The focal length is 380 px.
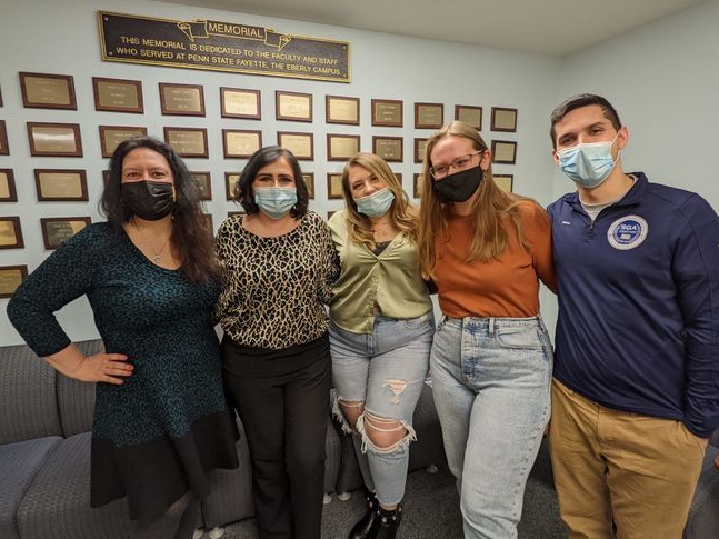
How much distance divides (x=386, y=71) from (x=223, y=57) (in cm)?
92

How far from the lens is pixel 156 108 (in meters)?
1.96

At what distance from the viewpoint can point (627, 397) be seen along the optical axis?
1106mm

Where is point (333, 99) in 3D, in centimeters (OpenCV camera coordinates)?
(-15, -100, 220)

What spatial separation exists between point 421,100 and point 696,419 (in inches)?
81.8

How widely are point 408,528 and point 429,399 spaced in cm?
60

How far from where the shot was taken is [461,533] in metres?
1.73

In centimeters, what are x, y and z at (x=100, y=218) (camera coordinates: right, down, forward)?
(-136, -27, 206)

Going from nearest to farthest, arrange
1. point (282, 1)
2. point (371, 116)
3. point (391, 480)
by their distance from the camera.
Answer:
point (391, 480) < point (282, 1) < point (371, 116)

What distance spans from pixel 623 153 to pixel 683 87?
46 centimetres

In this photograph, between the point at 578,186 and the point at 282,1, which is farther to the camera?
the point at 282,1

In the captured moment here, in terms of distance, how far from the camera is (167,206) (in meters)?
1.22

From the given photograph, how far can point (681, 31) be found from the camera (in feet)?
6.14

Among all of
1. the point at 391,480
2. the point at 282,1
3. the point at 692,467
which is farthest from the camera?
the point at 282,1

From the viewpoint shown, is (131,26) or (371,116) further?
(371,116)

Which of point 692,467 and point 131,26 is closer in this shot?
point 692,467

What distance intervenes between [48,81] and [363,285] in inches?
69.9

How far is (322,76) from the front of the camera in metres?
2.15

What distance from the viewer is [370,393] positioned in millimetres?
1502

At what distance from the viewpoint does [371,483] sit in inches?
68.2

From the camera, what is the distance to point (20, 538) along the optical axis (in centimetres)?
150

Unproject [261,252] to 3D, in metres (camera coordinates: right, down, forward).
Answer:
(-0.34, -0.06, 1.36)

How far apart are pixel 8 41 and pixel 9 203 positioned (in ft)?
2.39
